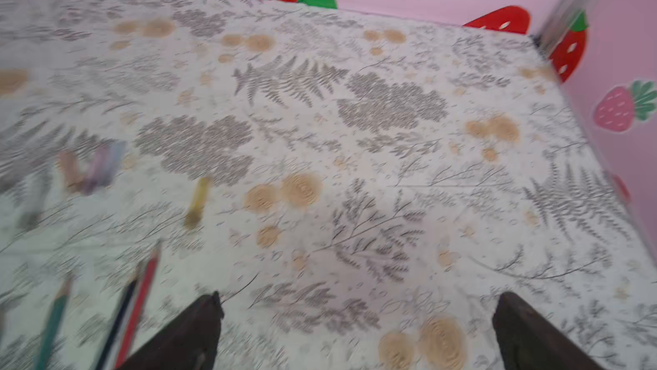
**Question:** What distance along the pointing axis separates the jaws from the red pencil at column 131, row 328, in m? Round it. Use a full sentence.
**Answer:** Moving straight along its axis, the tool tip reaches the level of the red pencil at column 131, row 328 after 0.07 metres.

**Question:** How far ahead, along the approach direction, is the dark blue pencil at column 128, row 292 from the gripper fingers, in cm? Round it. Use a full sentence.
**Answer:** For the fingertips to be even with the dark blue pencil at column 128, row 292, the arm must advance 9 centimetres.

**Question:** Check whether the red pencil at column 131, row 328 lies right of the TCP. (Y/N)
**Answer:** N

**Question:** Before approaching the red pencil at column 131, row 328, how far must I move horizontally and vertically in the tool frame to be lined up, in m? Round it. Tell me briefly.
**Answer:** The gripper should go 0.17 metres left and 0.12 metres down.

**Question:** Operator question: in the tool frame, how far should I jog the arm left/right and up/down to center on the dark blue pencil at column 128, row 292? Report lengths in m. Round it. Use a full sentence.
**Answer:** It's 0.18 metres left and 0.11 metres down in the gripper's frame.

